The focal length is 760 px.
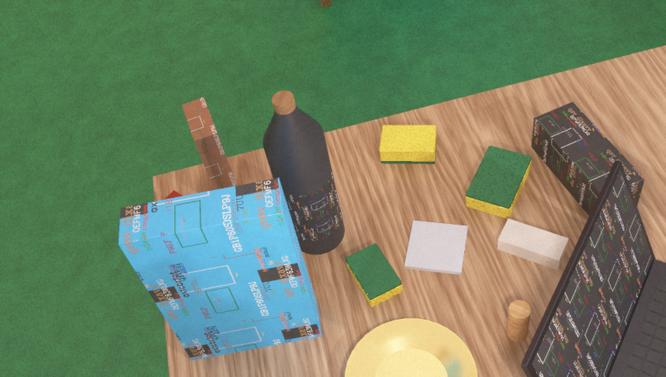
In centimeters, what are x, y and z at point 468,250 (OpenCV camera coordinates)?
(21.2, 9.7, 119.8)

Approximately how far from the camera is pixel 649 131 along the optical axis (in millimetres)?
1295

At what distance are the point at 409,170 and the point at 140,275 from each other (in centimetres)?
53.4

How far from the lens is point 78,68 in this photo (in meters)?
2.770

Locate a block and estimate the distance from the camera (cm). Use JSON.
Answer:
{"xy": [532, 243], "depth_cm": 115.8}

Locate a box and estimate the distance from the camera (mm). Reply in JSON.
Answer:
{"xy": [208, 144], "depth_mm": 1203}

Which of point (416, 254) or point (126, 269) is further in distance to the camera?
point (126, 269)

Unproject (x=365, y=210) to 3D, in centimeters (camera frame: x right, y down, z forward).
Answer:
(5.4, 3.7, 127.3)

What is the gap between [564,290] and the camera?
0.917m

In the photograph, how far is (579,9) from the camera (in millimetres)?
2596

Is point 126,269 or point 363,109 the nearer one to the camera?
point 126,269

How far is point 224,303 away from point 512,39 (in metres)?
1.811

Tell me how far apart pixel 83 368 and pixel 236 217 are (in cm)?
129.6

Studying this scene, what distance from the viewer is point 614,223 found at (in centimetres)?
101.4

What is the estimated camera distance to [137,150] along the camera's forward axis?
8.102ft

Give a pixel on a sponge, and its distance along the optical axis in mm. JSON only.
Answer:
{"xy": [498, 181], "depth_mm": 1231}

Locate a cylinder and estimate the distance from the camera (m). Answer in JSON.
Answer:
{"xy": [518, 320], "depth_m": 1.044}

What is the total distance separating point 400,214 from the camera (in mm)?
1259

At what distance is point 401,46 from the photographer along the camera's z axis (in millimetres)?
2604

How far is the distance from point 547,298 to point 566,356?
203 mm

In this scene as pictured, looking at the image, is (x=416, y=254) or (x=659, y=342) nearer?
(x=659, y=342)
